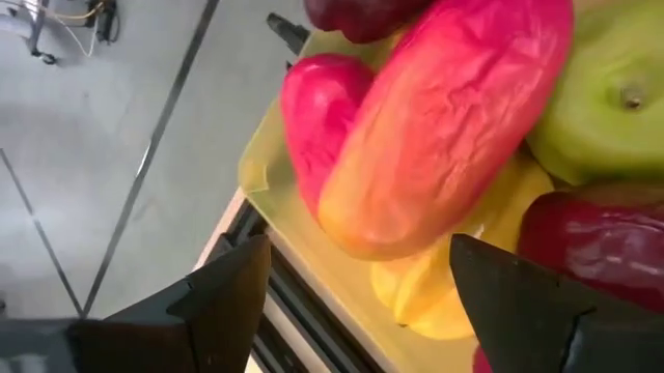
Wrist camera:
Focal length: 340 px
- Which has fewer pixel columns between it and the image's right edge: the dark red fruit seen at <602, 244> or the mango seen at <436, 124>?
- the dark red fruit
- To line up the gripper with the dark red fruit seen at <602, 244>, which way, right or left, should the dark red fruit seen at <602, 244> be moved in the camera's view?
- left
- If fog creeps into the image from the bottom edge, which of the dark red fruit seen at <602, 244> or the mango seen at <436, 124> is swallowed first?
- the dark red fruit
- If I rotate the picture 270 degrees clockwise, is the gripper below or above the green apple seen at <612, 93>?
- below
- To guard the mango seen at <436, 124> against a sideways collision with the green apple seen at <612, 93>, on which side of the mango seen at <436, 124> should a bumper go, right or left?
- right
